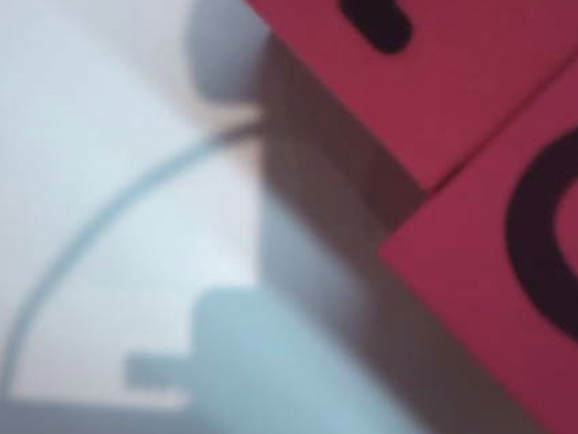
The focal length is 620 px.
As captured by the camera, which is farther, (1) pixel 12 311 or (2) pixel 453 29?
(1) pixel 12 311

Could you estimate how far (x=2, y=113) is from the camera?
15.0 cm

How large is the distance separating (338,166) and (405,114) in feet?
0.177

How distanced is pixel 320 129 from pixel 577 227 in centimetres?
6.9

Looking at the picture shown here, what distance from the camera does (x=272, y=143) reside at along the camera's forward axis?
0.448 ft

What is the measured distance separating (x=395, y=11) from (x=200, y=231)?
0.075 meters

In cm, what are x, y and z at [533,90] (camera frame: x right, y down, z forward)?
(3.0, -1.6, 7.6)

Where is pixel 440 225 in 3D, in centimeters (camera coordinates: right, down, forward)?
(1.9, 0.1, 7.8)

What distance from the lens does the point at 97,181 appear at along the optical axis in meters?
0.146

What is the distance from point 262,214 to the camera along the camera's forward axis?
0.451ft

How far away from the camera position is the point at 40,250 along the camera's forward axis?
0.488ft

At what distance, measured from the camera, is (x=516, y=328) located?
7.6 cm

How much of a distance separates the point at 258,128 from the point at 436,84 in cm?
6.4

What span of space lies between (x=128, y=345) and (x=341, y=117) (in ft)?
0.234

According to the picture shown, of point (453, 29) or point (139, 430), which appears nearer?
point (453, 29)

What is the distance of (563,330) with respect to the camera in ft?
0.246

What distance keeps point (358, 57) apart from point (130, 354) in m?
0.094

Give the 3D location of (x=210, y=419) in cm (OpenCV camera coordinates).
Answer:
(-1.8, 4.7, 14.1)

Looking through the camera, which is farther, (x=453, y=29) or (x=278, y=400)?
(x=278, y=400)

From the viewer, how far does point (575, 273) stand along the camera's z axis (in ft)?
0.245

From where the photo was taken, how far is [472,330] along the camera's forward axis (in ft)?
0.254
